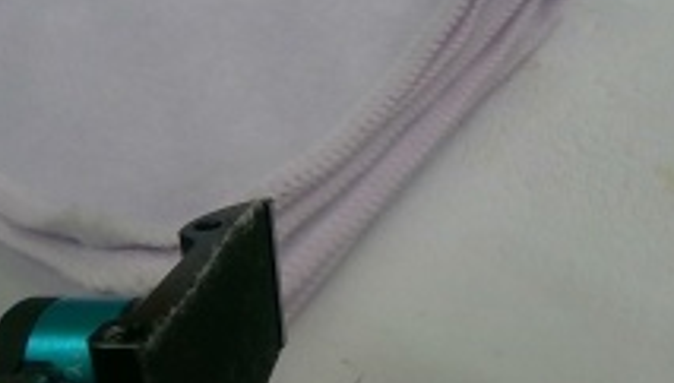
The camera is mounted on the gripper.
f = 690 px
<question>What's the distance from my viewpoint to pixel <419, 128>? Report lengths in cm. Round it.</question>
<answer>Roughly 19 centimeters.</answer>
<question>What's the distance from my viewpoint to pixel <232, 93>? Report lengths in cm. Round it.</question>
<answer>Roughly 20 centimeters.</answer>
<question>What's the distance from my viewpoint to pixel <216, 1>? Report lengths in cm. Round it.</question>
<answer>Roughly 22 centimeters.</answer>
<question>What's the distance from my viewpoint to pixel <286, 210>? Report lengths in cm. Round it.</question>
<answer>Roughly 17 centimeters.</answer>
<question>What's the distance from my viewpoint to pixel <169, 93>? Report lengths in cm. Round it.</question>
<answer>Roughly 20 centimeters.</answer>
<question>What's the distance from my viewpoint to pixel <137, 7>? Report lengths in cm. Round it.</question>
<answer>Roughly 22 centimeters.</answer>
